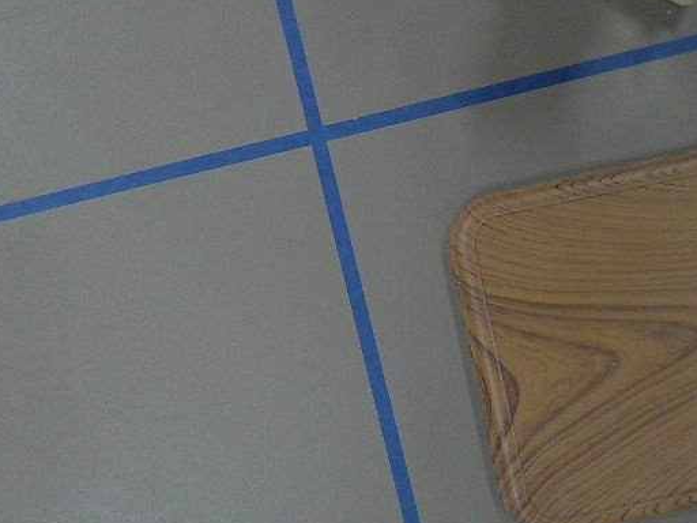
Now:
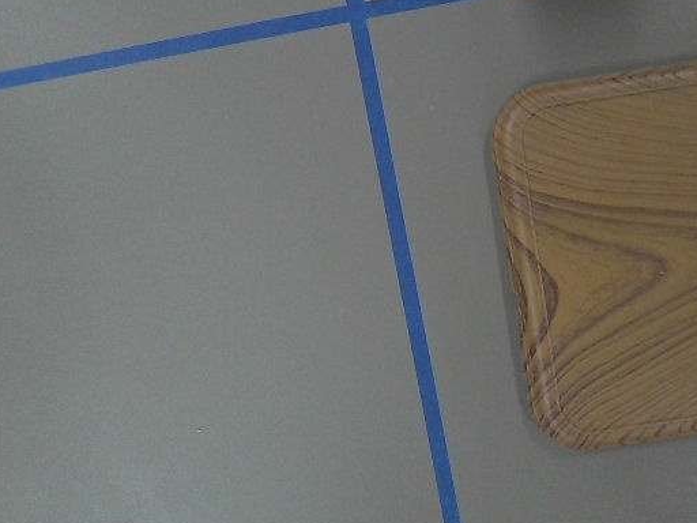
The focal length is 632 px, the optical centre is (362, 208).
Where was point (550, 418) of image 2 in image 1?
[520, 509]
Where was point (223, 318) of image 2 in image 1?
[207, 427]
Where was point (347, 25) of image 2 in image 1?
[309, 148]
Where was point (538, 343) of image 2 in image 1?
[503, 438]
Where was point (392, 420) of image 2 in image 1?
[371, 516]
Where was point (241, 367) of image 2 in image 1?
[226, 473]
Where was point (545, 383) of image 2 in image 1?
[512, 475]
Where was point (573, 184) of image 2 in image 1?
[526, 286]
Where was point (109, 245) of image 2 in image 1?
[97, 364]
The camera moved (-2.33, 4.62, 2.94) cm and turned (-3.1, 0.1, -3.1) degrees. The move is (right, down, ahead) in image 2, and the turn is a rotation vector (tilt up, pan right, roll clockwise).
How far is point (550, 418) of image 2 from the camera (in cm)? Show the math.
Match in image 1: (520, 509)
Lens distortion: small
Corrected for the turn = (520, 509) rotated by (3.1, -0.1, 3.1) degrees = (500, 476)
Shift in y = 476 - 418 = 58 px
Pixels from centre = 476 - 208 = 268 px
Depth = (focal length * move down - pixels from centre * move ahead) / shift = (632 * 4.62 - 268 * 2.94) / 58 = (2919.84 - 787.92) / 58 = 2131.92 / 58 = 36.8 cm
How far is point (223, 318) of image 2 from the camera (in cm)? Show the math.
Match in image 1: (207, 427)
Lens distortion: small
Corrected for the turn = (207, 427) rotated by (3.1, -0.1, 3.1) degrees = (198, 381)
Shift in y = 381 - 318 = 63 px
Pixels from centre = 381 - 208 = 173 px
Depth = (focal length * move down - pixels from centre * move ahead) / shift = (632 * 4.62 - 173 * 2.94) / 63 = (2919.84 - 508.62) / 63 = 2411.22 / 63 = 38.3 cm
